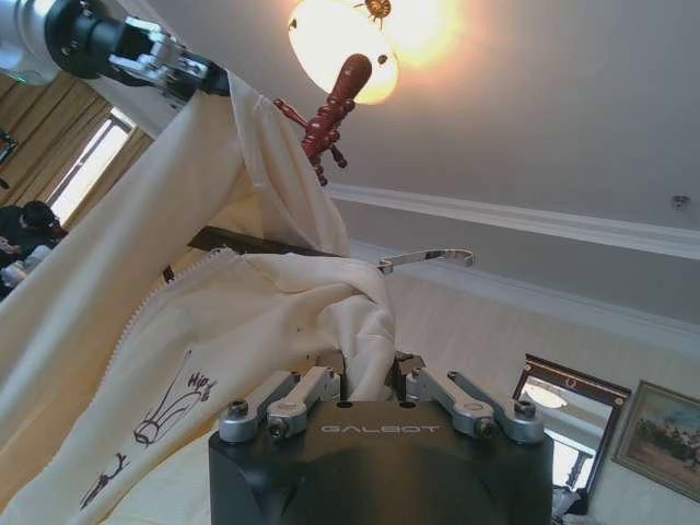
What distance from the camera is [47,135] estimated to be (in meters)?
4.294

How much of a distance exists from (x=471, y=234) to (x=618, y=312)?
129.0 cm

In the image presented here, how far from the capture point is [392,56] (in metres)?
1.819

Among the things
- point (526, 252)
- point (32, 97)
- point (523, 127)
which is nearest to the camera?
point (523, 127)

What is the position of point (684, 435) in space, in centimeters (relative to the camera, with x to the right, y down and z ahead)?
(222.8, 112.0, 278.1)

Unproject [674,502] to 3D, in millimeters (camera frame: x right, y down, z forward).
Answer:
(2065, 1487, 2661)

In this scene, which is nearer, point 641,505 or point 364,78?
point 364,78

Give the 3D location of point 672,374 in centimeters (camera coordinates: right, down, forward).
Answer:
(230.7, 77.0, 298.1)

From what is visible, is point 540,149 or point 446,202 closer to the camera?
point 540,149

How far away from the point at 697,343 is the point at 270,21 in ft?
11.812

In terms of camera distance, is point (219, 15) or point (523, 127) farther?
point (219, 15)

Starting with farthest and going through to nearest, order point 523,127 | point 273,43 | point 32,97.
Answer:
1. point 32,97
2. point 273,43
3. point 523,127

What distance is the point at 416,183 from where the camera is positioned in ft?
11.401

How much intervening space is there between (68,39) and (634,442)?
364.2cm

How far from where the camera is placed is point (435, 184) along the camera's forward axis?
3.335 metres

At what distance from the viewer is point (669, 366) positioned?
9.863 ft

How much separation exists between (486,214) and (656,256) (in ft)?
3.631

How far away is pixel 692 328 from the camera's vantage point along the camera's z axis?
3.026 metres

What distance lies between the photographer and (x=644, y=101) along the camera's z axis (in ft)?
6.054

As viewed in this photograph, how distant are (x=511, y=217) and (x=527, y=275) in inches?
30.09

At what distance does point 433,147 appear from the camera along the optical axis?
2.923m

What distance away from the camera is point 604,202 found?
2.548 m

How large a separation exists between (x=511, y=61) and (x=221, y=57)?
216.6 centimetres
